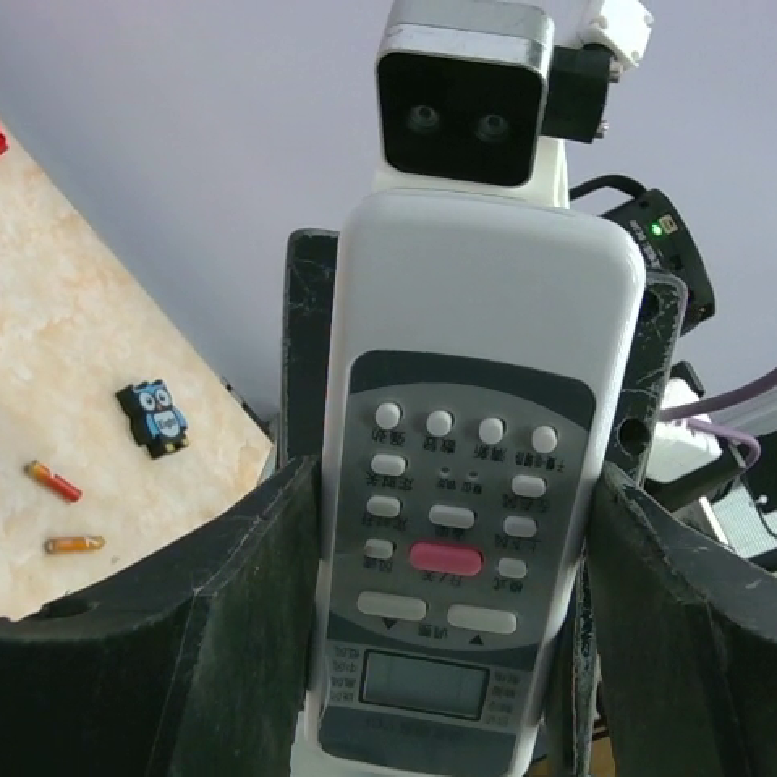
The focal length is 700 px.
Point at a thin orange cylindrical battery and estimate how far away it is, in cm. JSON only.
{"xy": [36, 468], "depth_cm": 51.0}
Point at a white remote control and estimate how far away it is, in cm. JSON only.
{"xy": [488, 295], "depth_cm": 12.2}
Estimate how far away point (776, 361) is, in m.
0.850
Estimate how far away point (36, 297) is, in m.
0.594
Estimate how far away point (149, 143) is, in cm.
72.0
